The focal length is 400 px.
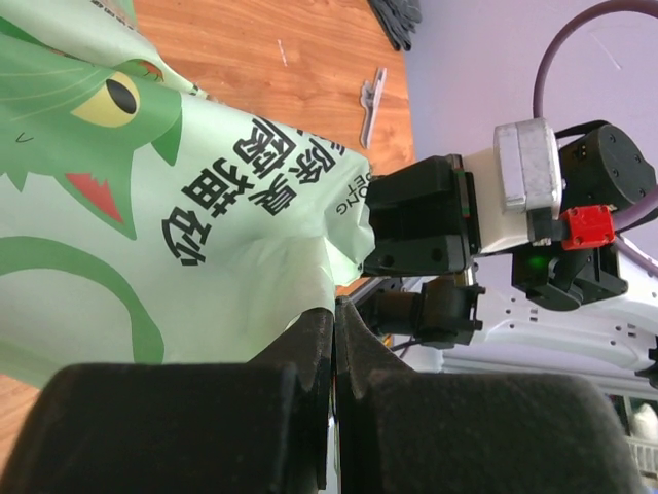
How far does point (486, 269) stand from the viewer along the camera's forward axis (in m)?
0.822

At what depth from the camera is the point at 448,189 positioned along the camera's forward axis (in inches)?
9.08

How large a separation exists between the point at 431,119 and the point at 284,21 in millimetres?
421

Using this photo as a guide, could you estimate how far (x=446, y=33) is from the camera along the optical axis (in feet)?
2.361

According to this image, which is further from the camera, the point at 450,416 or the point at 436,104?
the point at 436,104

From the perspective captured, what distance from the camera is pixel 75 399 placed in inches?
1.28

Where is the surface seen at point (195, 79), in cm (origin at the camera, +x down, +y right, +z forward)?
(-13.8, -11.2, 32.1)

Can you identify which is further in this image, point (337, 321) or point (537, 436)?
point (337, 321)

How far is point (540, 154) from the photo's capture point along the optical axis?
0.599 ft

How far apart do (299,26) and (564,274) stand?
0.373 metres

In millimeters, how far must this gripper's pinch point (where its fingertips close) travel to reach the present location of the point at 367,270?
124

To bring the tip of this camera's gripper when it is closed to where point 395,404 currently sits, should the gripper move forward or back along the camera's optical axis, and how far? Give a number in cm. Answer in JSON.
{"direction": "back", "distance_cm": 11.7}

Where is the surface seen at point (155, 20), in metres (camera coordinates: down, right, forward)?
(-0.169, -0.132, 0.291)

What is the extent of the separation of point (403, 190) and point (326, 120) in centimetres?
28.2

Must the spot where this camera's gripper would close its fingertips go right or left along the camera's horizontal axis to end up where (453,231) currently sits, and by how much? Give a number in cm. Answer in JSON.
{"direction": "right", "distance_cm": 7.0}

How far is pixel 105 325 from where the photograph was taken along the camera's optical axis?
0.163 meters

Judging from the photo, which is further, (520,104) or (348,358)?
(520,104)

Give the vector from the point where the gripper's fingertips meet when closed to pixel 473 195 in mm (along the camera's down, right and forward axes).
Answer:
(-51, 82, 86)

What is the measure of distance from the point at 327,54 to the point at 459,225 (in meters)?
0.360

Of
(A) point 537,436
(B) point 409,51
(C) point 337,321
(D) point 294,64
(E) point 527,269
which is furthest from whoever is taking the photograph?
(B) point 409,51

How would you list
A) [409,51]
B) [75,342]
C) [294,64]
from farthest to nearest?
1. [409,51]
2. [294,64]
3. [75,342]

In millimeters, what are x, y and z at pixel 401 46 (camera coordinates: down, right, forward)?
(-348, 113, 682)

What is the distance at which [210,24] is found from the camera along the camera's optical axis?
1.099ft

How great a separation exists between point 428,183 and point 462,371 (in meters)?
0.735

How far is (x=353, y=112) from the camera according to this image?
0.552 meters

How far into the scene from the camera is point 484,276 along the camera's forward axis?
828 mm

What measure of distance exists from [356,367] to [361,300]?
1.619 feet
